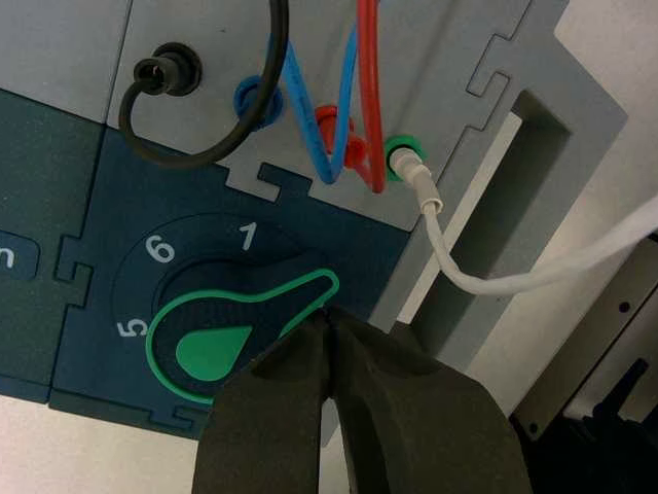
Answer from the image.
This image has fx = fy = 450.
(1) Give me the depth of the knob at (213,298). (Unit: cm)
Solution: Somewhere near 13 cm.
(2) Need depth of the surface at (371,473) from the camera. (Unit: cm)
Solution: I'd estimate 10 cm.
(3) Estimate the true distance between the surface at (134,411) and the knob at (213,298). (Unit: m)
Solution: About 0.07 m apart.
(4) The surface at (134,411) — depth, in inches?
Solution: I'd say 6 in.
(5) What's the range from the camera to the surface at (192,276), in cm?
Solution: About 14 cm from the camera.
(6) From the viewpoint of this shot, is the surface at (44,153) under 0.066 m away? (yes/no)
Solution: no
